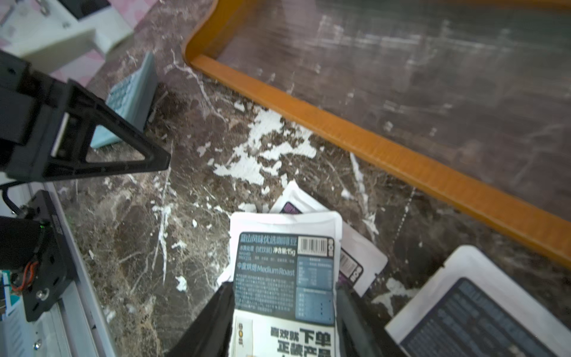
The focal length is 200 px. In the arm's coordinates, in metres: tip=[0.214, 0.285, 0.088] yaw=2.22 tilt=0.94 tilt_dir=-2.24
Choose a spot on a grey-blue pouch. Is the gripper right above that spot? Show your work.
Grey-blue pouch: pixel (284, 253)
Where the gripper would land: (309, 288)
Error right in the image: about -0.019 m
Error up in the image: about 0.022 m
Image right, in the arm's axes = (cos(yaw), sin(yaw)) = (cos(2.22), sin(2.22)) = (-0.605, 0.797)
Image up, in the arm's axes = (-sin(yaw), cos(yaw)) = (-0.797, -0.605)
Move = error right * image right + error up * image up = -0.019 * (-0.605, 0.797) + 0.022 * (-0.797, -0.605) = (-0.006, -0.028) m
Target = tip + move = (0.214, 0.285) + (-0.006, -0.028) = (0.208, 0.257) m
Distance to move = sqrt((-0.006)^2 + (-0.028)^2) = 0.029 m
Lined up (within 0.02 m)? 0.029 >= 0.02, so no
